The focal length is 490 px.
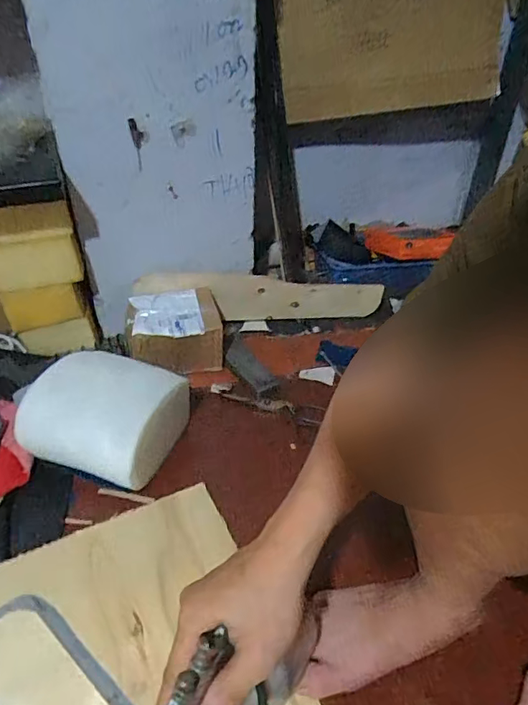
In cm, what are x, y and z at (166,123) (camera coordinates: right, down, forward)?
(-15.9, -37.1, 78.9)

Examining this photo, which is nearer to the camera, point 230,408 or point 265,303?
point 230,408

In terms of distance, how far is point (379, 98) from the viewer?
3.682 feet

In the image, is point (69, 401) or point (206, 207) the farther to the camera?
point (206, 207)

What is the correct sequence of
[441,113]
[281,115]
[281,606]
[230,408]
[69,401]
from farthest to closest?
[441,113], [281,115], [230,408], [69,401], [281,606]

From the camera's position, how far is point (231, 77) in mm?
805

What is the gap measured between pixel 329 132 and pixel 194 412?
0.70 m

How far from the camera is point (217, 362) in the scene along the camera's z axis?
2.988ft

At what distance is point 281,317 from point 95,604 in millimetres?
641

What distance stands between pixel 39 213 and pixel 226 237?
33.6cm

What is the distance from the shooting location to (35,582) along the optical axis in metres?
0.58

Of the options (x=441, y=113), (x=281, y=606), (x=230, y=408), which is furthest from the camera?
(x=441, y=113)

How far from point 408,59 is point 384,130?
0.15 meters

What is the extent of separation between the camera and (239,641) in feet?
1.10

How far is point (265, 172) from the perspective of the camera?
3.419 ft

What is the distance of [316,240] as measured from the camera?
3.989 feet

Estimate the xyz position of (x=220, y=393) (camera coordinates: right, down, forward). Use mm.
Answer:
(-78, 73, 872)

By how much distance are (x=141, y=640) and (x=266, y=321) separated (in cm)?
64.1

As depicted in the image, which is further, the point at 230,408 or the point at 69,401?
the point at 230,408

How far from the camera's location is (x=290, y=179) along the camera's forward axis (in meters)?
1.10

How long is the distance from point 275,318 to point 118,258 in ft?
1.11

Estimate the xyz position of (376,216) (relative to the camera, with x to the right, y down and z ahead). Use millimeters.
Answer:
(291, -352, 1260)

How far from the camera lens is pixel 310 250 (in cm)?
121.3
